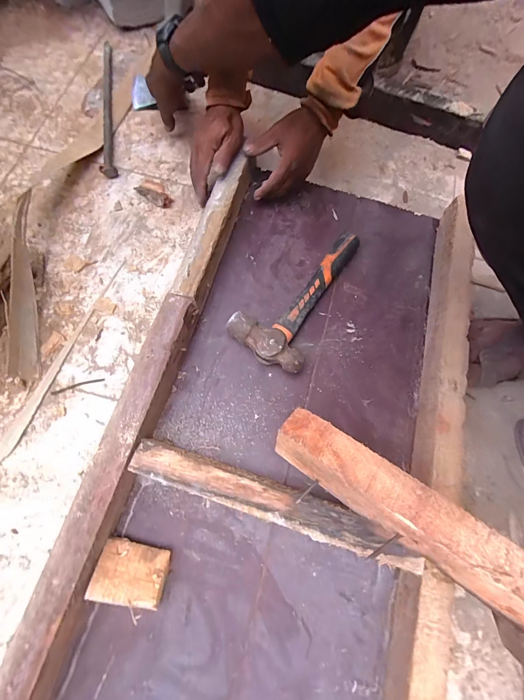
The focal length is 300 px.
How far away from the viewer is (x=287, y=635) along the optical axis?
0.344 meters

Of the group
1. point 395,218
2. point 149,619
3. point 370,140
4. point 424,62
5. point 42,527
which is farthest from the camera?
point 424,62

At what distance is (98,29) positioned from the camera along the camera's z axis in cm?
64.6

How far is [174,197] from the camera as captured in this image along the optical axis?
1.755 ft

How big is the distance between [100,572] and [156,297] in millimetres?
361

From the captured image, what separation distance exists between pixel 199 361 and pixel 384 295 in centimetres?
30.9

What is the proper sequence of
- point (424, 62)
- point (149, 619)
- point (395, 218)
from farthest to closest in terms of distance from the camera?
1. point (424, 62)
2. point (395, 218)
3. point (149, 619)

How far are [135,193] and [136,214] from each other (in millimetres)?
41

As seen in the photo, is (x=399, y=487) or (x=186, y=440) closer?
(x=399, y=487)

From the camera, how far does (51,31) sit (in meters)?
0.646

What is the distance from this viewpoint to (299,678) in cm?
33.3

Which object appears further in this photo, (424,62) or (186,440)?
(424,62)

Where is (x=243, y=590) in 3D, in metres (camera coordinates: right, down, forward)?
(-0.022, 0.281, 0.354)

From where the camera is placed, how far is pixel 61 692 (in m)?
0.316

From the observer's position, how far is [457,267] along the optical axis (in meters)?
0.444

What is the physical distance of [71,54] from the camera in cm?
63.9

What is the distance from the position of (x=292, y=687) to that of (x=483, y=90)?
1117mm

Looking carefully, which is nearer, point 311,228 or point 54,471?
point 54,471

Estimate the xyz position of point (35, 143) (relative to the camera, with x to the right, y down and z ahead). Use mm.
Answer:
(-413, -377, 553)

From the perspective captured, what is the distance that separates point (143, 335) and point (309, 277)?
275mm

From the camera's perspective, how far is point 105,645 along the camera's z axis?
0.329 metres

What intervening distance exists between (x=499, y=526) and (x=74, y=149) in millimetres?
899

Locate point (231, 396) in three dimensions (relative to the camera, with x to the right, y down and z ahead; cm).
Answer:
(-4.3, 6.5, 42.1)
